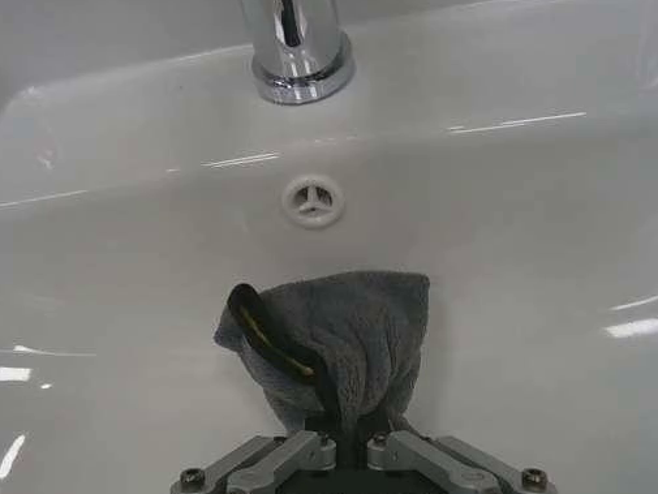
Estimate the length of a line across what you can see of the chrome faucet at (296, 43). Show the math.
True size ≈ 4.3 cm
Opposite edges: (254, 51), (346, 35)
Size in pixels = sqrt((346 - 254)^2 + (51 - 35)^2) = 93 px
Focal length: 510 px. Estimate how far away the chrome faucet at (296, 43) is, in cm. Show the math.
Depth = focal length * true size / size in pixels = 510 * 4.3 / 93 = 23.6 cm
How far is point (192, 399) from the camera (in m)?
0.285
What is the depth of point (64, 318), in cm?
27.4
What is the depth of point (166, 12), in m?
0.256
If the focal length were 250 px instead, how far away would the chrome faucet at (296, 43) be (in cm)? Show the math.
Depth = focal length * true size / size in pixels = 250 * 4.3 / 93 = 11.6 cm
